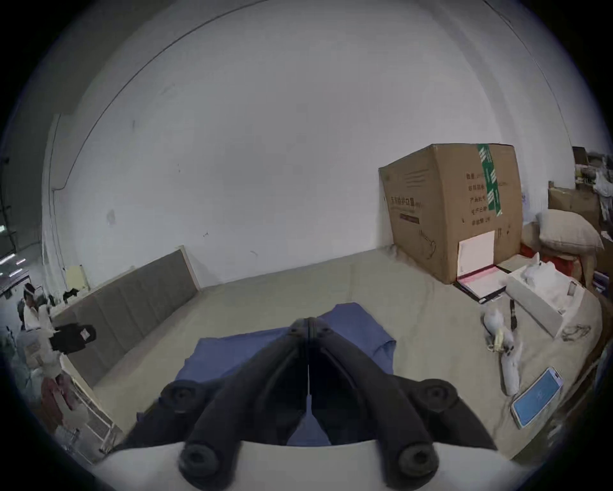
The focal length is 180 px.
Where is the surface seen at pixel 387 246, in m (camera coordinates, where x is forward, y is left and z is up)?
(1.097, -0.524, -0.004)

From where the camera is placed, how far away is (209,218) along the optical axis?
3.830 feet

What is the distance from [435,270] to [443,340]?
0.357 metres

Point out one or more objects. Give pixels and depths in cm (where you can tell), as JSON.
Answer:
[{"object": "tissue box", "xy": [538, 299]}, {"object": "phone", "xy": [538, 397]}, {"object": "big cardboard box", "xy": [454, 209], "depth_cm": 46.3}, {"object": "shirt", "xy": [352, 328], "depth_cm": 48.9}]

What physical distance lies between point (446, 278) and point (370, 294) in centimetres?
30.3

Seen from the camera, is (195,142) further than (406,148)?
Yes

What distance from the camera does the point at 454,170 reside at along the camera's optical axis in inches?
16.89

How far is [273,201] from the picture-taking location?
1.108 meters

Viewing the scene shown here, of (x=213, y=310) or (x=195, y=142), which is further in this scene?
(x=195, y=142)

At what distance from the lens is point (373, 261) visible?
941 mm

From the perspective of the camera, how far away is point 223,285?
1.217 m

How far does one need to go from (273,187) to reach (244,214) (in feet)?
0.872

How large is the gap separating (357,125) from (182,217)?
1.398m

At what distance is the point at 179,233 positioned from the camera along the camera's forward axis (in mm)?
1219

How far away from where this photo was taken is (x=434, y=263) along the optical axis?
616 mm

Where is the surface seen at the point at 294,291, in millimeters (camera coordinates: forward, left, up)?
(862, 57, -220)

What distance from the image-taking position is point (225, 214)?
1.152 meters

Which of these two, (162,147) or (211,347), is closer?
(211,347)
